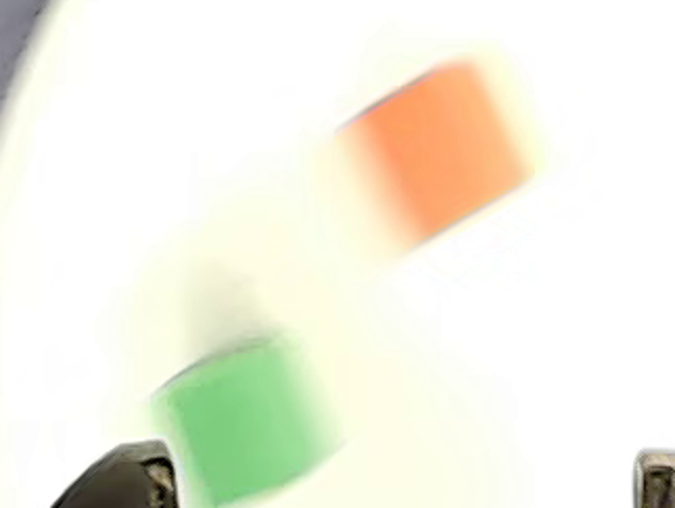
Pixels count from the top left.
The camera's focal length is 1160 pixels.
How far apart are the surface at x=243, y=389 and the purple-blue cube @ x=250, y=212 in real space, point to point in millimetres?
not in view
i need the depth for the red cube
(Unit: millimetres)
around 170 mm
